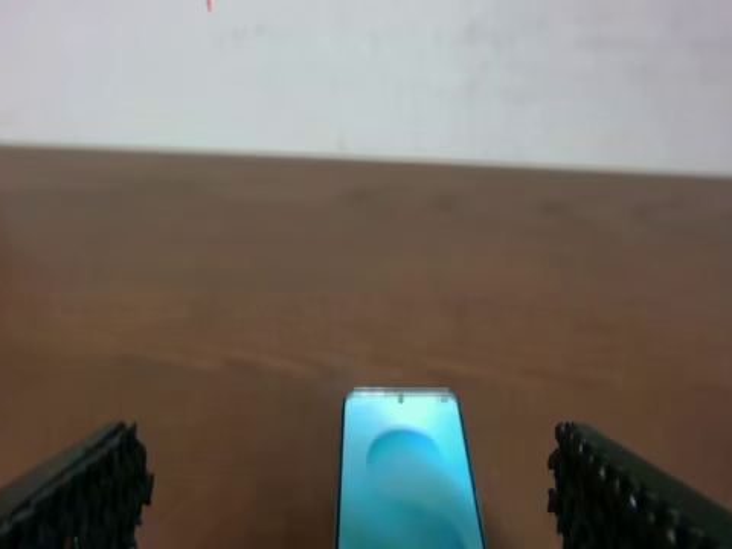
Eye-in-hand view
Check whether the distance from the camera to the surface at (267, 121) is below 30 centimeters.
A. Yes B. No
B.
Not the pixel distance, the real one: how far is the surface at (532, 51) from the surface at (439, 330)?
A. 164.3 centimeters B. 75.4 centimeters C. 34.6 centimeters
C.
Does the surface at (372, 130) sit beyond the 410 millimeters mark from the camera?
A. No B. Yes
B.
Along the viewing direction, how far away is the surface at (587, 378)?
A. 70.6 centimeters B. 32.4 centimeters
B.
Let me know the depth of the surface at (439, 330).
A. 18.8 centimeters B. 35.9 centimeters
B.
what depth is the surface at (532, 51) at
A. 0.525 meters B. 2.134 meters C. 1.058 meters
A.
